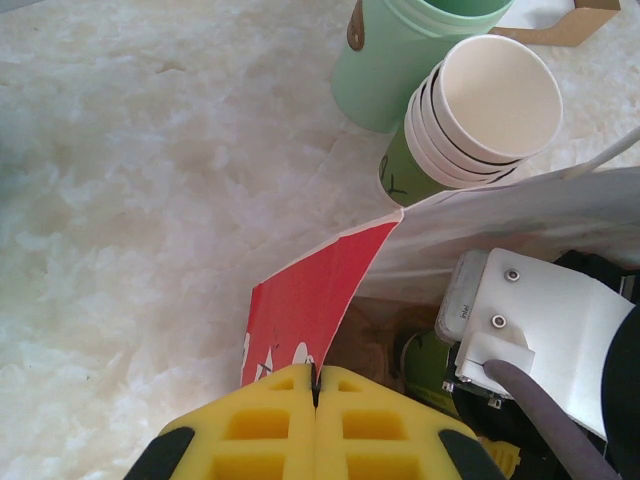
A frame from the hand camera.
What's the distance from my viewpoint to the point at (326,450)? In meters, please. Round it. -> I'd estimate 0.06 m.
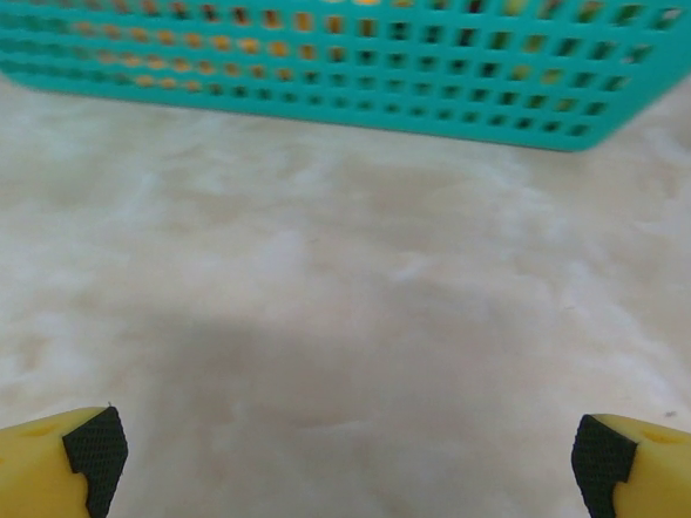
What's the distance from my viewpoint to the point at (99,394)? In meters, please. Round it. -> I'd estimate 0.15 m.
